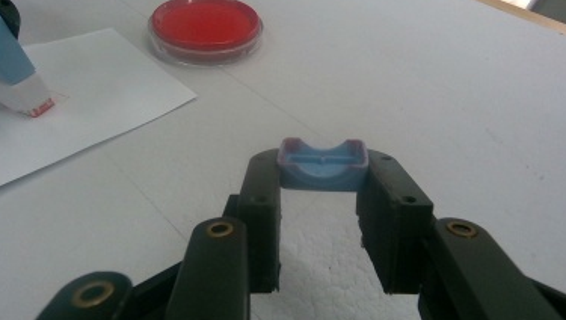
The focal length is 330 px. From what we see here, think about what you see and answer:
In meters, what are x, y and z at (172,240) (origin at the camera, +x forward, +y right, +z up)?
(0.136, -0.045, -0.033)

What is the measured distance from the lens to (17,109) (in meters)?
0.172

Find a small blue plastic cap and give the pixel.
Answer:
[322, 163]

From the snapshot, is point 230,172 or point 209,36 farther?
point 209,36

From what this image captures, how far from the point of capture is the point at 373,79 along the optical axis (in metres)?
0.230

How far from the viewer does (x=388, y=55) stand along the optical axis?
25.4 centimetres

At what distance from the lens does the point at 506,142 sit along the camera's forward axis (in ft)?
0.655

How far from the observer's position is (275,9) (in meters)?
0.285

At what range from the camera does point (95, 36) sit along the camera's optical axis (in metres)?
0.229

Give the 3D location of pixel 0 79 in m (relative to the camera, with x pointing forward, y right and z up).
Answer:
(0.155, -0.132, 0.038)

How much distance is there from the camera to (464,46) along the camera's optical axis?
0.279 metres

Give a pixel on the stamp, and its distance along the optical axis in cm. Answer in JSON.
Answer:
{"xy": [5, 61], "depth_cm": 15.1}

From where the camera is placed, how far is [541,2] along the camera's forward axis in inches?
51.75

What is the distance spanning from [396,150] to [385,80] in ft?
0.226

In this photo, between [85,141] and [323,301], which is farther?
[85,141]

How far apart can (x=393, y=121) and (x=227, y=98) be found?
103 mm

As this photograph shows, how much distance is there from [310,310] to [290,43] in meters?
0.194

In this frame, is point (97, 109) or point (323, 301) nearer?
point (323, 301)
